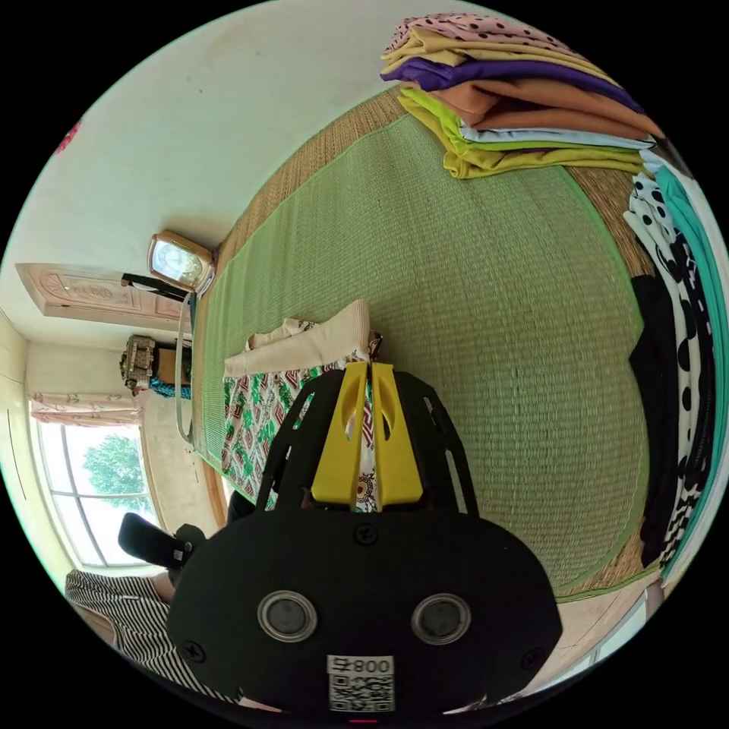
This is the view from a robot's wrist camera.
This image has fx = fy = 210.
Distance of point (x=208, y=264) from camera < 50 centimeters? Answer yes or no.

No.

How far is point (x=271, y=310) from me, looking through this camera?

~42.9 centimeters.

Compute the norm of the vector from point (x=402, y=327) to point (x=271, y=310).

~32.5 centimeters.

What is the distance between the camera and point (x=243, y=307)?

~53.9 centimeters.

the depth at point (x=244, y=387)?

~48.4 centimeters.

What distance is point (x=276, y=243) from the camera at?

~44.9 centimeters.

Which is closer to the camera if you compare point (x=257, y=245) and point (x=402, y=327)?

Point (x=402, y=327).

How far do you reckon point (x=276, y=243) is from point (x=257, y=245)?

~13.7 centimeters.

